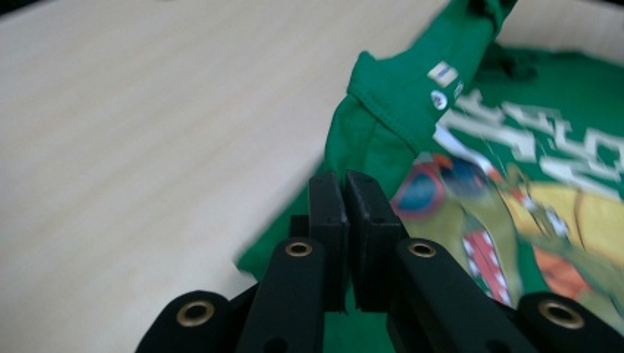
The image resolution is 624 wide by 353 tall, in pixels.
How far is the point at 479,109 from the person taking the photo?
0.785ft

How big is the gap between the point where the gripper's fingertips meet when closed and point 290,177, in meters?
0.10

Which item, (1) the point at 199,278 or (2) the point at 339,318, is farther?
(1) the point at 199,278

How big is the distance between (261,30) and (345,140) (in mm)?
244

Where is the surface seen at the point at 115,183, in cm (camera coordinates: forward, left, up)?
(20.8, 12.9, -0.4)

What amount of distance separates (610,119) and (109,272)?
343mm

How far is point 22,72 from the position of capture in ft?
0.91

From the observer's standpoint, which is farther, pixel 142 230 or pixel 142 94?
pixel 142 94

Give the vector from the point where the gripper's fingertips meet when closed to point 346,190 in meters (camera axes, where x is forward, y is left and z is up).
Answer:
(-0.018, -0.001, 0.003)

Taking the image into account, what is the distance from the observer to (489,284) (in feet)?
0.54

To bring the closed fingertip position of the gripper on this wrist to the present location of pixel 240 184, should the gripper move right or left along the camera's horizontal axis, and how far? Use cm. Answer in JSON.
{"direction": "left", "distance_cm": 5.5}

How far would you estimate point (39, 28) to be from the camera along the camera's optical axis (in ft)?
1.05

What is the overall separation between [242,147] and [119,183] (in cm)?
8.2

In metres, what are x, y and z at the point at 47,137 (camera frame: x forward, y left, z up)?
(0.233, 0.194, 0.029)

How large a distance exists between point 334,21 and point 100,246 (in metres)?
0.28

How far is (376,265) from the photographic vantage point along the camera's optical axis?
7.4 cm

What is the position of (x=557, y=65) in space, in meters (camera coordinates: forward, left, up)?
(0.263, -0.204, 0.093)

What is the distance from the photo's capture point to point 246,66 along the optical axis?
276 millimetres

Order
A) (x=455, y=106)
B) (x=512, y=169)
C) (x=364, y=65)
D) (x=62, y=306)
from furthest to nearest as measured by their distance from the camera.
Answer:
(x=455, y=106)
(x=512, y=169)
(x=62, y=306)
(x=364, y=65)

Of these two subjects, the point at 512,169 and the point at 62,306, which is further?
the point at 512,169

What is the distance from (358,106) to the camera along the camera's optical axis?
0.12 meters

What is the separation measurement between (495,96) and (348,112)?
18.5cm

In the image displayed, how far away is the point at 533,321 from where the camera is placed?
53 mm

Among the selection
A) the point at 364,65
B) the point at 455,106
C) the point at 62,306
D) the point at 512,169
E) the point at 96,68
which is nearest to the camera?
the point at 364,65

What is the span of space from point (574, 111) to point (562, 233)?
0.360 feet

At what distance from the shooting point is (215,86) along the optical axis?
0.26 m

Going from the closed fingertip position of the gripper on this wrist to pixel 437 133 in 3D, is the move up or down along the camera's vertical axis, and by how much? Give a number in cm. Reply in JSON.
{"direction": "up", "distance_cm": 3.8}
